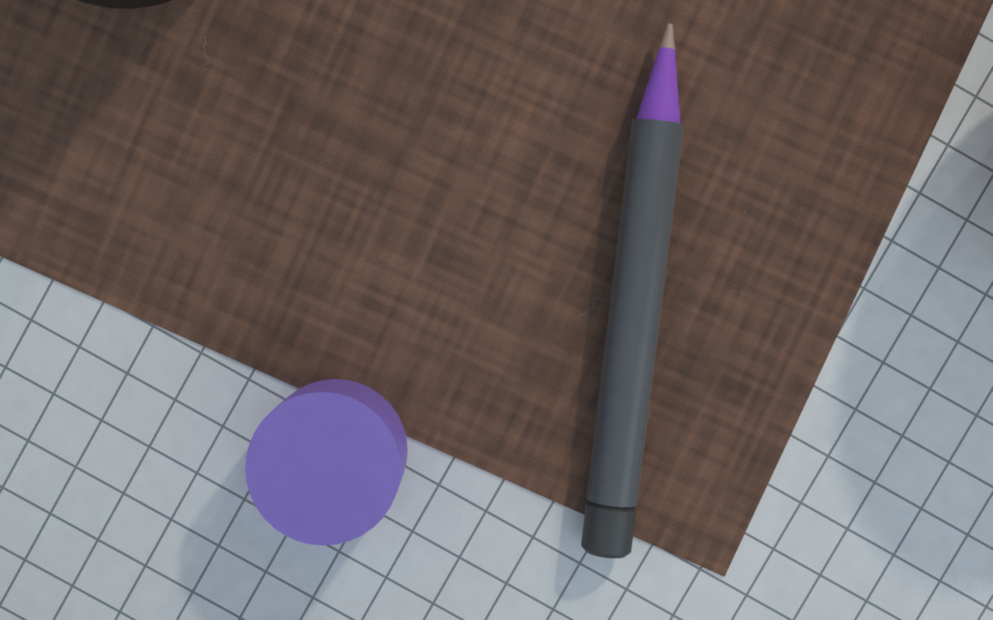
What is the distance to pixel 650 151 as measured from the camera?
26.9cm

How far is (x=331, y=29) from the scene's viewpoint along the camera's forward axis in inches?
10.94

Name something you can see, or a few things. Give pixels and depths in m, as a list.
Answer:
- pen (634, 312): 0.271 m

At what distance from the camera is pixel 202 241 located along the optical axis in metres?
0.281

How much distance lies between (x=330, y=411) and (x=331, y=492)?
16mm

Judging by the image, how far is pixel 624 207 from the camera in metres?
0.273

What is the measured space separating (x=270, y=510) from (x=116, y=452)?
0.143ft

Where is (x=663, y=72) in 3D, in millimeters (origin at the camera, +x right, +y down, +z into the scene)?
(34, -49, 271)

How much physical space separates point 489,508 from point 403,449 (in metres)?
0.026

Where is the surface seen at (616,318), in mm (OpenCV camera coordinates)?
(25, 2, 273)

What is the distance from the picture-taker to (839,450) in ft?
0.934

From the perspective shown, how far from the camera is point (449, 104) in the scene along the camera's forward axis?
0.915ft

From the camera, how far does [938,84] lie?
279 millimetres

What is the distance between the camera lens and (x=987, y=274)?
0.282 metres
